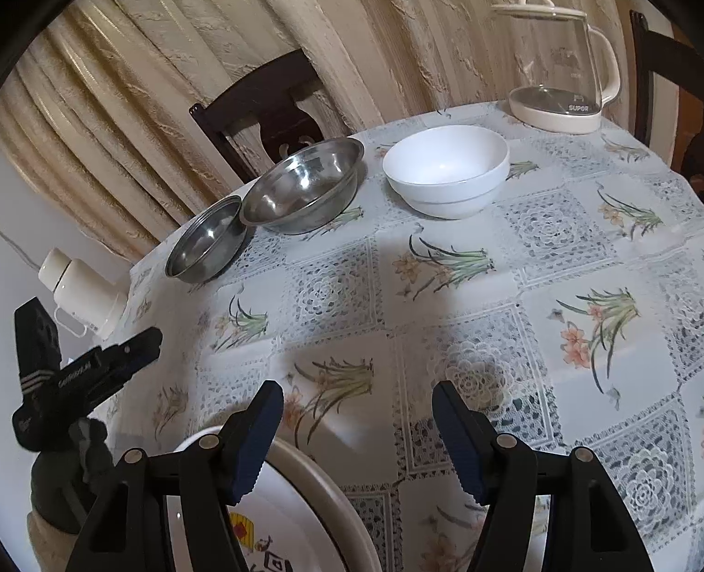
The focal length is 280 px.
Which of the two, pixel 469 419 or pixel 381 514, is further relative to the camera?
pixel 381 514

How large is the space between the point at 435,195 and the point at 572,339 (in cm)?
13.9

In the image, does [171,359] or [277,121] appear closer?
[171,359]

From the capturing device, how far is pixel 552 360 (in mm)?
136

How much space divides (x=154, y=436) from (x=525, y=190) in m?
0.472

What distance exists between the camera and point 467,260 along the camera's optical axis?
20.6 cm

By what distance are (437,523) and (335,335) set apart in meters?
0.151

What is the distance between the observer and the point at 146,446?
0.227 m

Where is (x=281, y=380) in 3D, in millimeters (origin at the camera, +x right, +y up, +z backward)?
(-56, -74, -210)

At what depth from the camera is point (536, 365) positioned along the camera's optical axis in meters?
0.139

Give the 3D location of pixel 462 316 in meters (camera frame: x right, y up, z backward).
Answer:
(0.075, -0.020, -0.181)

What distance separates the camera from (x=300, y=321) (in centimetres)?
23.8

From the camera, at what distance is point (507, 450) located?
0.062 meters

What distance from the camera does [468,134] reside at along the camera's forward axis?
23.3 cm

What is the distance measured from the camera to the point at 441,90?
20.18 inches

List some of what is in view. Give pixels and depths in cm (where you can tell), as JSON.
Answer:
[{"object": "white bottle", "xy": [82, 291]}, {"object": "floral tablecloth", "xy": [496, 286], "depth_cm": 18.2}, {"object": "white bowl", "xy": [448, 171], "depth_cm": 26.0}]

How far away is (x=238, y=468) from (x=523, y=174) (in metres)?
0.319

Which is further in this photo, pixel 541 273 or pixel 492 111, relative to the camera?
pixel 492 111
